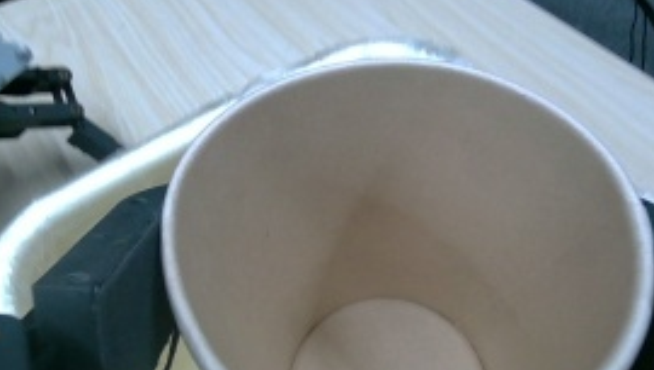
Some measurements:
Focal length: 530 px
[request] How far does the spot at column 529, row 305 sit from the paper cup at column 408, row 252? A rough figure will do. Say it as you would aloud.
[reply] forty-four millimetres
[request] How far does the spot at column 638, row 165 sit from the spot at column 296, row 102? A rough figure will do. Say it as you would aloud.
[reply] three hundred thirty-five millimetres
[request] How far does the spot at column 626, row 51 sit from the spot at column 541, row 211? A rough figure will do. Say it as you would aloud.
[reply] one thousand five hundred ninety-one millimetres
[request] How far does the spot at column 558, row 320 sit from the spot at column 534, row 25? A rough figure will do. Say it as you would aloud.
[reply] four hundred eight millimetres
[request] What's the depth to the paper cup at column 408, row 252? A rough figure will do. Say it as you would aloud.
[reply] one hundred forty-one millimetres
